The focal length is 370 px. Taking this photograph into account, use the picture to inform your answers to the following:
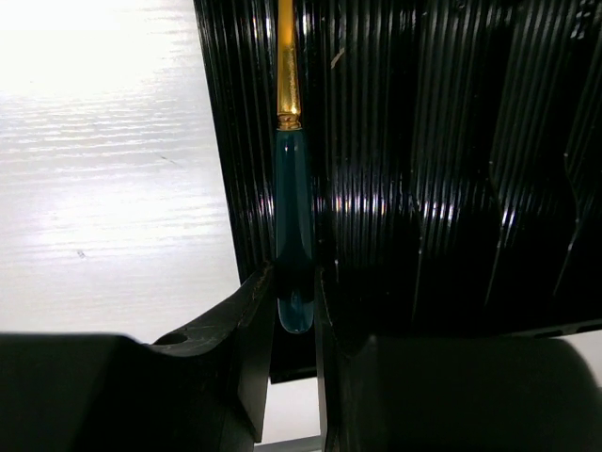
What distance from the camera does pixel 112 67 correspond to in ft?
0.50

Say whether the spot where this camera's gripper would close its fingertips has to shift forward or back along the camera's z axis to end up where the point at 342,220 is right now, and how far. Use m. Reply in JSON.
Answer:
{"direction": "forward", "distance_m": 0.044}

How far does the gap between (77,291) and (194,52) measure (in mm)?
143

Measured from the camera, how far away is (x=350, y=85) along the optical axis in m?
0.17

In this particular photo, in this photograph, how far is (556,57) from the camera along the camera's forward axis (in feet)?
0.56

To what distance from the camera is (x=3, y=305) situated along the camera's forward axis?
0.651ft

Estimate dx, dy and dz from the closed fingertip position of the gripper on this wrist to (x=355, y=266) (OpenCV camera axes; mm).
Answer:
(31, 5, 56)

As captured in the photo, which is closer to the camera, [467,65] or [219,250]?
[467,65]

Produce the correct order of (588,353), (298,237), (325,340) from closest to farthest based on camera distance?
1. (325,340)
2. (298,237)
3. (588,353)

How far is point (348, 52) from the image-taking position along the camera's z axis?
16.0 cm

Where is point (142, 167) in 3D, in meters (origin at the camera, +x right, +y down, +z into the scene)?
(-0.079, -0.027, 0.174)

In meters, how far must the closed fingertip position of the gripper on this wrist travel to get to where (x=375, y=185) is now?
0.07

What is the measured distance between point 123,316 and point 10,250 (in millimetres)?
66

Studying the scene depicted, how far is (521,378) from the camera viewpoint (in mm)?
31

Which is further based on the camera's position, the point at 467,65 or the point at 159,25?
the point at 467,65

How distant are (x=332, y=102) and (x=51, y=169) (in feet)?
0.44

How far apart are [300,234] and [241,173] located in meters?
0.05

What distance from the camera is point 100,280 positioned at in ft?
0.66

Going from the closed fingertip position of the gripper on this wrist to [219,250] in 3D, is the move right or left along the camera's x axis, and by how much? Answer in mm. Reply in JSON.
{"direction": "left", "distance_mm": 43}

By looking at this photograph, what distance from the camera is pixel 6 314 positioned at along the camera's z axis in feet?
0.66

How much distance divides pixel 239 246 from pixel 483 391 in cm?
16.2

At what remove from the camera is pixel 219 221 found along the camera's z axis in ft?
0.64

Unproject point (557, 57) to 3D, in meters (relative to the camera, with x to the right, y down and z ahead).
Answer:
(0.117, -0.078, 0.172)

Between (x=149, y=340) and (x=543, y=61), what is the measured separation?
261 mm

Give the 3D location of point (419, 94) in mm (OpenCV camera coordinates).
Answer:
(51, -60, 170)

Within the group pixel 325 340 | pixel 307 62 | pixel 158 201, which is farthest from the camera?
pixel 158 201

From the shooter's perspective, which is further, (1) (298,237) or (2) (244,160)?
(2) (244,160)
